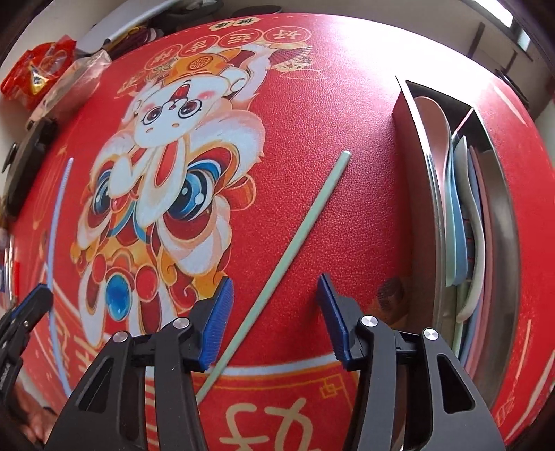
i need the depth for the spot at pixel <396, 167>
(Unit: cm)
roughly 14.1 centimetres

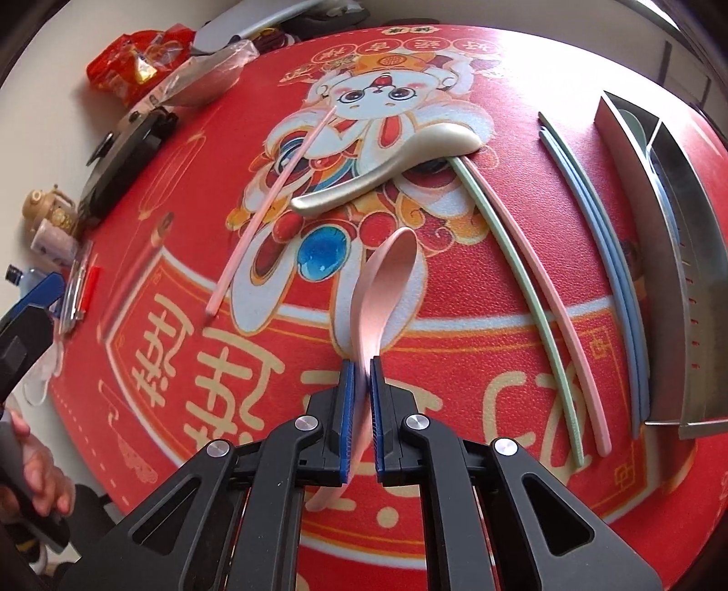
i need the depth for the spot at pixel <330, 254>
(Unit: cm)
roughly 17.0 centimetres

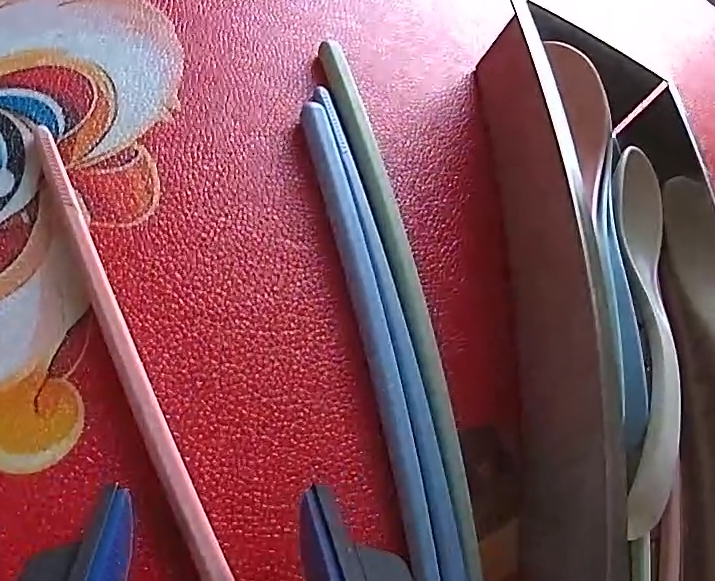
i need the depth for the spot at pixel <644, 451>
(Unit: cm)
roughly 17.1 centimetres

